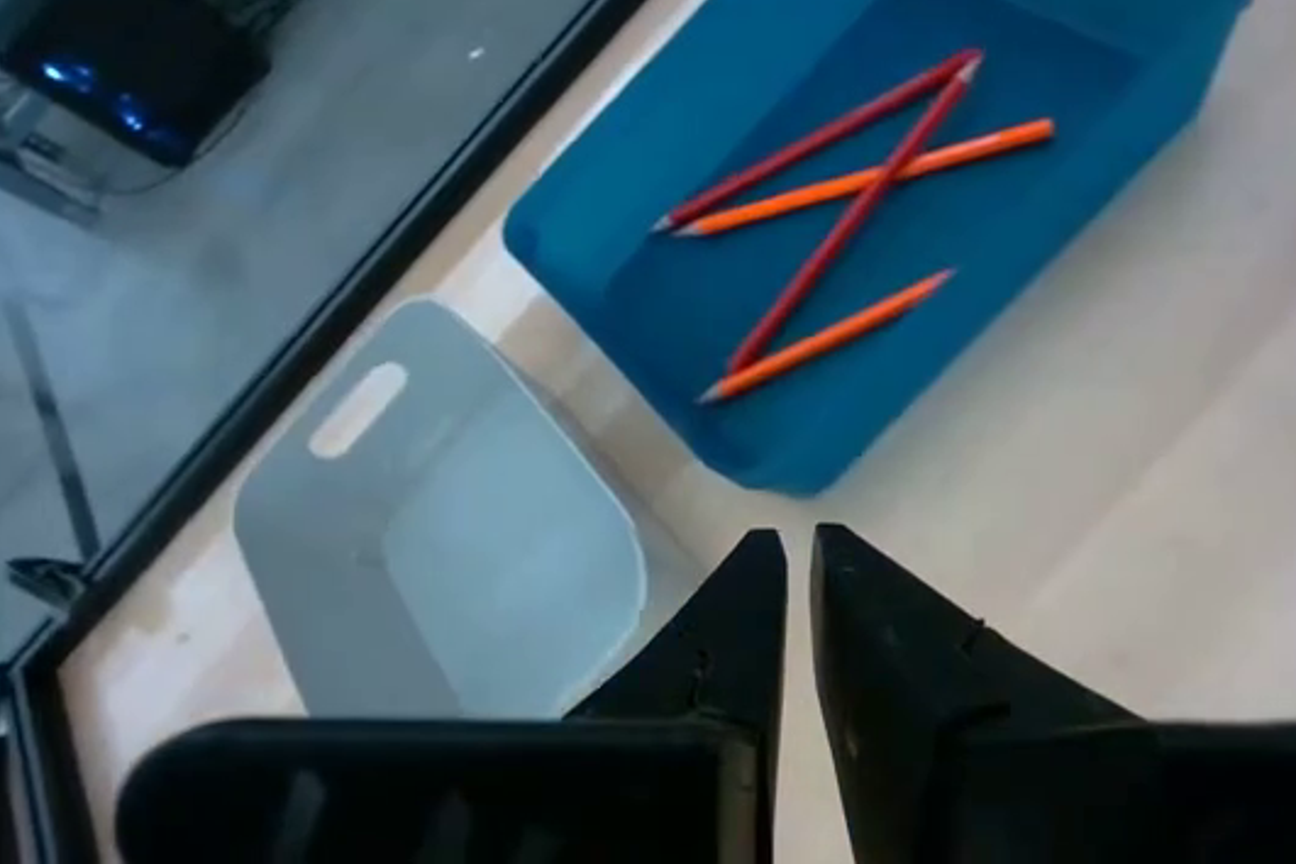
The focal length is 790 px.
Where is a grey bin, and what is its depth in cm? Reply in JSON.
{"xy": [467, 582], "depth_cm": 37.8}
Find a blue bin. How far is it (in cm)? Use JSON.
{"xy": [787, 50], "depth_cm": 38.5}
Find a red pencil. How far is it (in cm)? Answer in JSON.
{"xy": [906, 152], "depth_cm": 34.3}
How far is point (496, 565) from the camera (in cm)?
37.4
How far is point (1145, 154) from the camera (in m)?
0.302
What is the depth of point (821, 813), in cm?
28.2
